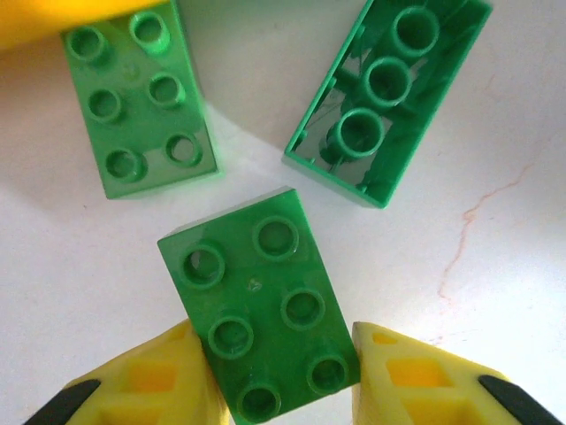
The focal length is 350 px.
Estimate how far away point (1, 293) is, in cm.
11.1
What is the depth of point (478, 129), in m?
0.119
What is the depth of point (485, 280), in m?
0.121
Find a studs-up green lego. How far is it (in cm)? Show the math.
Position in the image: (246, 267)
Edge pixels: (225, 214), (301, 404)
Size in pixels = √((301 - 225)² + (404 - 214)²) = 205 px
True size ≈ 4.5 cm
Distance from the camera = focal length · true size / size in pixels = 350 · 4.5 / 205 = 7.7 cm
